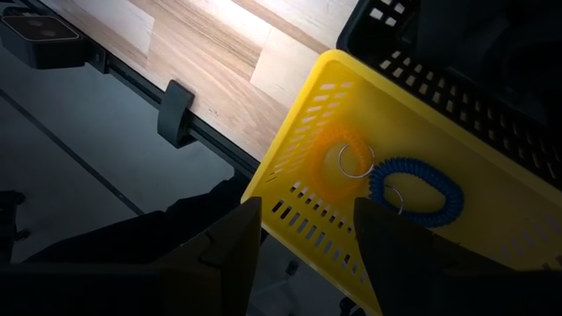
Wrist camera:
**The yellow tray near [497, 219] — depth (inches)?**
6.7 inches

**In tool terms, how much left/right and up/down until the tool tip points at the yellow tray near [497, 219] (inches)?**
4.7 inches to the right, then 1.5 inches down

